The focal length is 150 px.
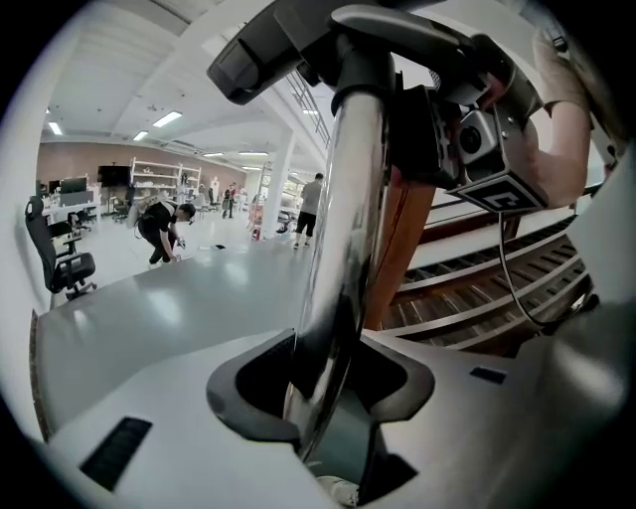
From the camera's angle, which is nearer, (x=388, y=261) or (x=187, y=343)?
(x=388, y=261)

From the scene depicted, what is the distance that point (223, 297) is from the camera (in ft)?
3.90

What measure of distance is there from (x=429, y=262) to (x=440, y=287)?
1.50 m

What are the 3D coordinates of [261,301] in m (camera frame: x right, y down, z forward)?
(-0.503, 0.397, 1.302)

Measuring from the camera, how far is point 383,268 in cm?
38.3

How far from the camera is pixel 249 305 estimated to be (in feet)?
3.96

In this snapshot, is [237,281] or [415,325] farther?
[237,281]

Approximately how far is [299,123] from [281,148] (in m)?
0.69

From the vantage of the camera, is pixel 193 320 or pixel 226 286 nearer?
pixel 193 320

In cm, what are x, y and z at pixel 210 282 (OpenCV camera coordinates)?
(-107.9, 24.8, 132.8)

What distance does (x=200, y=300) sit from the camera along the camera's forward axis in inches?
41.52

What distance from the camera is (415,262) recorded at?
1.66 meters

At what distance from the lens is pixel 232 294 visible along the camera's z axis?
126.8 cm

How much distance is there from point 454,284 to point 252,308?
4.316ft

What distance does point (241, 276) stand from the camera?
161.2 centimetres

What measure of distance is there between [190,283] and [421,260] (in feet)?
8.39

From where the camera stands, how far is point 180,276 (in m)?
1.24
